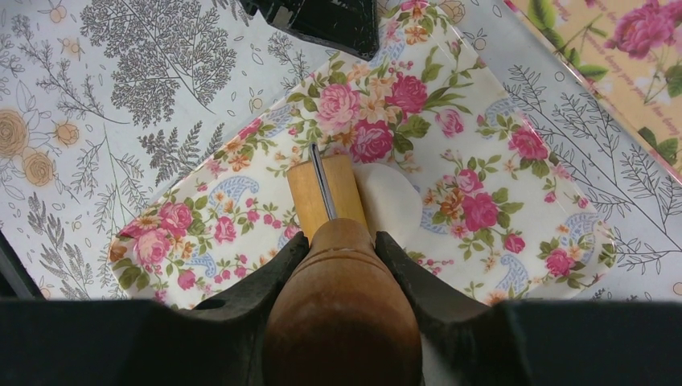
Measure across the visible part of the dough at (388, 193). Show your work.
Real size ≈ 5.7 cm
Endpoints: (381, 164), (403, 246)
Size in pixels = sqrt((403 - 381)^2 + (246 - 164)^2) = 85 px
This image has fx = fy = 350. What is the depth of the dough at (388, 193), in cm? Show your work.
Depth = focal length * real size / size in pixels = 350 * 5.7 / 85 = 23.5 cm
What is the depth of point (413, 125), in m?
0.236
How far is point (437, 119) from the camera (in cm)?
23.4
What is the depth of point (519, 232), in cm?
23.0
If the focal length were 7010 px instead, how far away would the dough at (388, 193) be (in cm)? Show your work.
Depth = focal length * real size / size in pixels = 7010 * 5.7 / 85 = 470.1 cm
